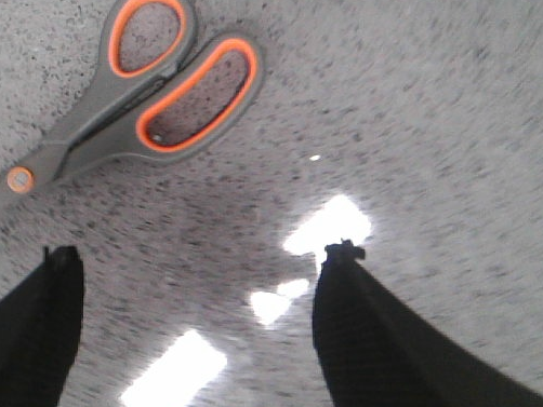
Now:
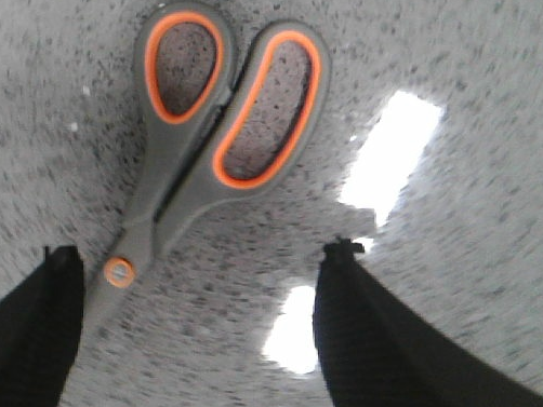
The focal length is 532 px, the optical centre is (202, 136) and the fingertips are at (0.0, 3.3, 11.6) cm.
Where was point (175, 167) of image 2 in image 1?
[106, 112]
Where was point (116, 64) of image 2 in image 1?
[92, 14]
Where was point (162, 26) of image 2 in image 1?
out of view
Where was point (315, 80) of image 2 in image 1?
[245, 88]
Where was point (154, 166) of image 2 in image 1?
[88, 104]
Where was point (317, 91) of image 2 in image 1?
[244, 95]
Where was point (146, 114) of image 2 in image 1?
[100, 61]
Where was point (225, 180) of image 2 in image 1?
[143, 138]
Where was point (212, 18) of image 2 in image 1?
[185, 8]
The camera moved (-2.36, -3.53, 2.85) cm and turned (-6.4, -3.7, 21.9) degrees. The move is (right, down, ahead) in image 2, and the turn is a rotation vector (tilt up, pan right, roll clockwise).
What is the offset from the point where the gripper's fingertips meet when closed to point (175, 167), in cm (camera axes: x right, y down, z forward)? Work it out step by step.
In image 1: (106, 112)
Lens distortion: small
Without the rotation = (106, 112) rotated by (6.4, 3.7, -21.9) degrees = (127, 85)
Parallax in y = 85 - 167 = -82 px
Pixels from centre = 85 - 136 = -51 px
Depth = (focal length * move down - pixels from centre * move ahead) / parallax = (532 * (-3.53) - (-51) * 2.85) / (-82) = (-1877.96 - (-145.35)) / (-82) = -1732.61 / (-82) = 21.1 cm
Right of the camera = (x - centre x) * depth / focal length = (175 - 202) * 21.1 / 532 = -1.1 cm
Down from the camera = (y - centre y) * depth / focal length = (167 - 136) * 21.1 / 532 = 1.2 cm
Offset = (right, down, depth) - fingertips = (-1.1, 1.2, 21.1) - (0.0, 3.3, 11.6) = (-1.1, -2.1, 9.5) cm
Between the fingers? no
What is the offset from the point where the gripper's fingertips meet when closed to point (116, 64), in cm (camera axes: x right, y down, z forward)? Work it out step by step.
In image 1: (92, 14)
Lens distortion: small
Without the rotation = (92, 14) rotated by (6.4, 3.7, -21.9) degrees = (75, -2)
Parallax in y = -2 - 64 = -66 px
Pixels from centre = -2 - 136 = -138 px
Depth = (focal length * move down - pixels from centre * move ahead) / parallax = (532 * (-3.53) - (-138) * 2.85) / (-66) = (-1877.96 - (-393.3)) / (-66) = -1484.66 / (-66) = 22.5 cm
Right of the camera = (x - centre x) * depth / focal length = (116 - 202) * 22.5 / 532 = -3.6 cm
Down from the camera = (y - centre y) * depth / focal length = (64 - 136) * 22.5 / 532 = -3.0 cm
Offset = (right, down, depth) - fingertips = (-3.6, -3.0, 22.5) - (0.0, 3.3, 11.6) = (-3.6, -6.3, 10.9) cm
Between the fingers? no
